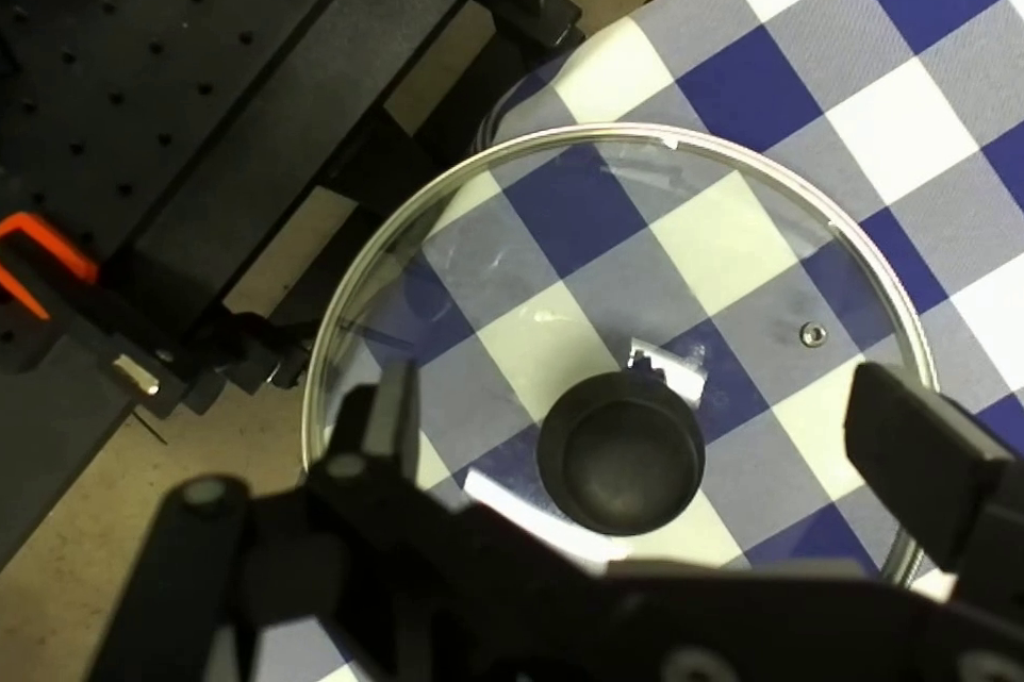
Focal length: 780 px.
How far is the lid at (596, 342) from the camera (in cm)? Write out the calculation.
True size ≈ 24.0 cm
Opposite edges: (327, 316), (932, 375)
Size in pixels = √((932 − 327)² + (375 − 316)²) = 608 px
Depth = focal length × true size ÷ size in pixels = 780 × 24.0 ÷ 608 = 30.8 cm
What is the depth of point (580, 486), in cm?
27.4
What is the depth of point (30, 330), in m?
0.325
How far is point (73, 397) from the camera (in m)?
0.339
